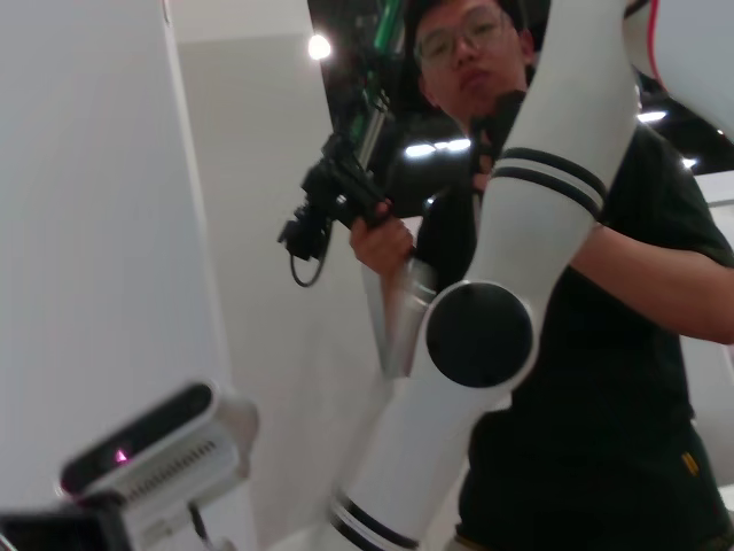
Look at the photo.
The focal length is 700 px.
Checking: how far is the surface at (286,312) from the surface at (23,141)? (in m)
about 0.71 m
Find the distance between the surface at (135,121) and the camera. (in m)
about 0.71 m
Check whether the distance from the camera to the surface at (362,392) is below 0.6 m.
nope
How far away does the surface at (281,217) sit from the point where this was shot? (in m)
about 1.41 m
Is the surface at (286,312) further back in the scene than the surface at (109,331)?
yep
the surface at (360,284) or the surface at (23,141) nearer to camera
the surface at (23,141)
